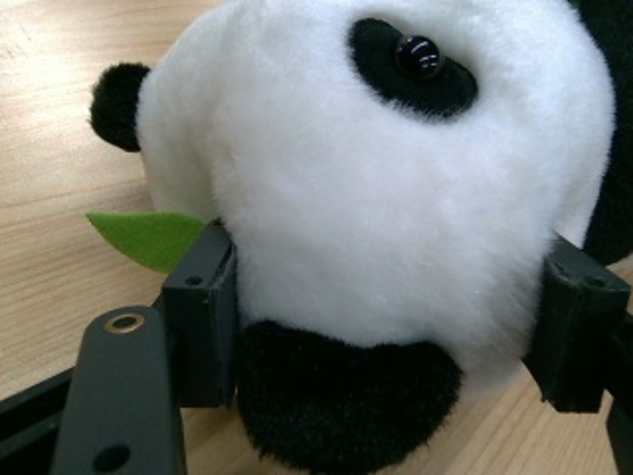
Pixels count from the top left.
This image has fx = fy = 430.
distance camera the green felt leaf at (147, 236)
Roughly 11.0 cm

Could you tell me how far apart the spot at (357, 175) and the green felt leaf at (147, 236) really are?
Roughly 5.8 cm

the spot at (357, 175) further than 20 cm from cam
No

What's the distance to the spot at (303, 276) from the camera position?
Roughly 9.2 cm

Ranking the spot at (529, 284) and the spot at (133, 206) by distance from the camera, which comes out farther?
The spot at (133, 206)

